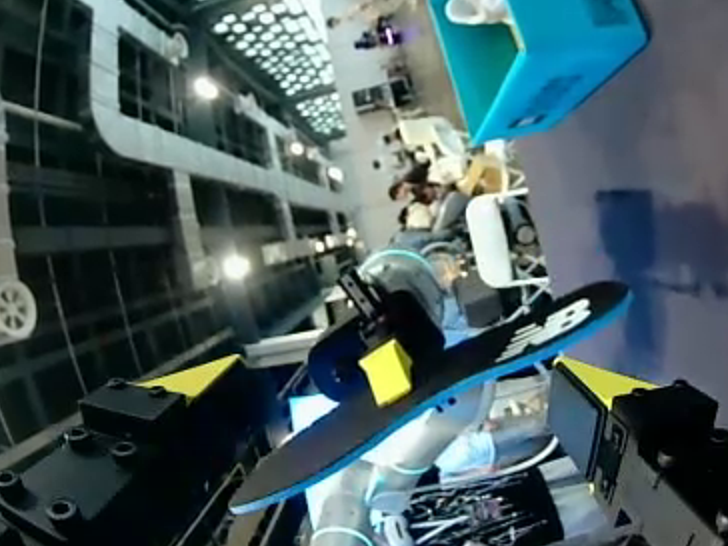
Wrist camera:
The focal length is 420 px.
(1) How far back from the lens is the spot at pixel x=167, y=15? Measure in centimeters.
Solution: 592.3
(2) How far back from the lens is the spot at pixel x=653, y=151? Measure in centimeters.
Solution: 36.0
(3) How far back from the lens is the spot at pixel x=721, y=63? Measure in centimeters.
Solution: 21.0
